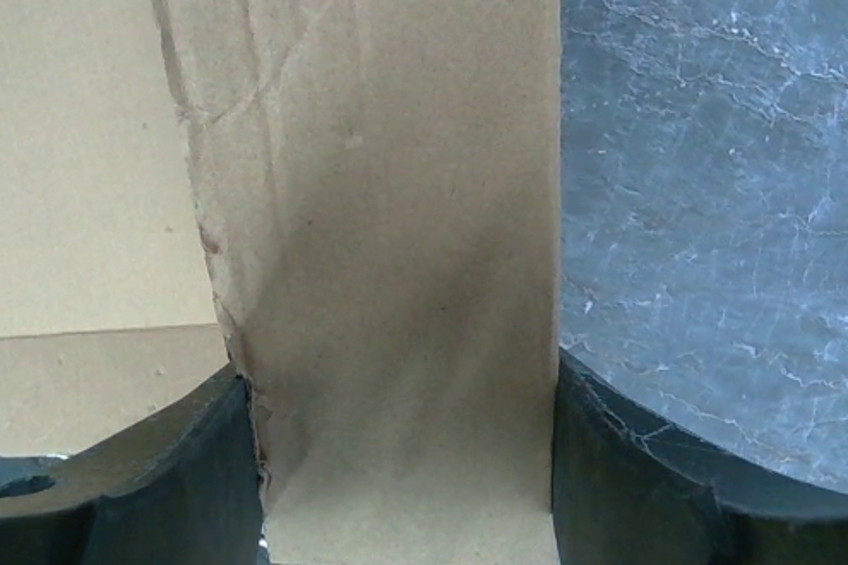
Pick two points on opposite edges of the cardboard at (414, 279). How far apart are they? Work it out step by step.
Real size ≈ 5.7 cm
Opposite edges: (213, 279), (555, 279)
Size in the image = 555 - 213 = 342 px
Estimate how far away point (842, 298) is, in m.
0.321
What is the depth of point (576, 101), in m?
0.279
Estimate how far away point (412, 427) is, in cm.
12.2
